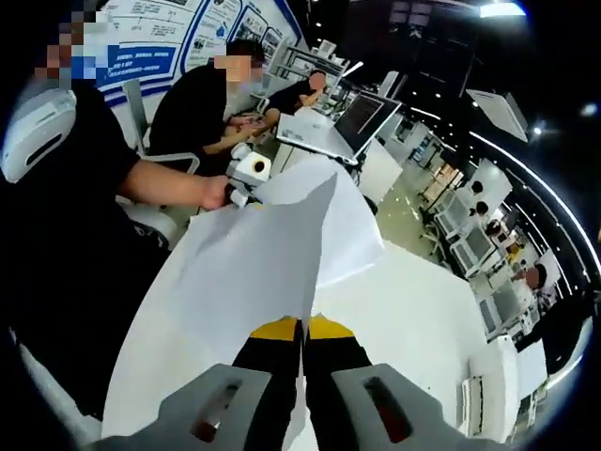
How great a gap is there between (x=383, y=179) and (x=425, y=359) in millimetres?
1784

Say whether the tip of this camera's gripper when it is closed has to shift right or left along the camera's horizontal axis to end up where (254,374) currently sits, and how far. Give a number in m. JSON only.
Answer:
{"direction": "left", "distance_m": 0.027}

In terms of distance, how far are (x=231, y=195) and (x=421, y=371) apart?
564mm

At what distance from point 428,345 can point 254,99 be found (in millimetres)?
3860

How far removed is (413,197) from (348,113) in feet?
14.112

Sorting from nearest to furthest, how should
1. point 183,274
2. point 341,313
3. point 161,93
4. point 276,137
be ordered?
point 183,274, point 341,313, point 276,137, point 161,93

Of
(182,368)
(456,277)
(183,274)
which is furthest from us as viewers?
(456,277)

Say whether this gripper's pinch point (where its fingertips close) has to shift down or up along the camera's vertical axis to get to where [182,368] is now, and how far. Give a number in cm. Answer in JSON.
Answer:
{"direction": "down", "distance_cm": 13.3}

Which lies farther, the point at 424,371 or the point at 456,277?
the point at 456,277

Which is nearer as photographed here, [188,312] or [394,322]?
[188,312]

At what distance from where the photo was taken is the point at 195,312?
9.69 inches

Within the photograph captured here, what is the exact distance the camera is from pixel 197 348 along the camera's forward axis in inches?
8.28

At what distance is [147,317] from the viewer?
201mm

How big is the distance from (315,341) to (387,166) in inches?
77.49

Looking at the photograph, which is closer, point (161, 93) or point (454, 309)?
point (454, 309)

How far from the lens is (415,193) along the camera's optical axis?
4.518 meters

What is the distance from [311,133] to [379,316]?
0.593m

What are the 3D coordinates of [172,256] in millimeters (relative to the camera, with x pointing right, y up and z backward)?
(-222, -49, -287)

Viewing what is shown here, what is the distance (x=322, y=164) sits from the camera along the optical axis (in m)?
0.301

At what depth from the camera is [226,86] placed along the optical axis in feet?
2.251

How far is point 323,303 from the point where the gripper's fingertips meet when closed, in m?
0.247

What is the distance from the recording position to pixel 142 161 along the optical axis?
1.156 ft

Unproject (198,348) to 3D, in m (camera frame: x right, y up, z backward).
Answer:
(-0.142, -0.166, -0.211)

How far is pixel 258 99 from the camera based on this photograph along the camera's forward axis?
2920 millimetres

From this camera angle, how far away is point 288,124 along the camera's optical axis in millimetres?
623

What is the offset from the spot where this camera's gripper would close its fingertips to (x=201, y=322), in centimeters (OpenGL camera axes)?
(-15.7, -8.2, -11.1)

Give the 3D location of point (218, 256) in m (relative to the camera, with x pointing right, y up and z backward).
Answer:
(-0.138, -0.048, -0.308)
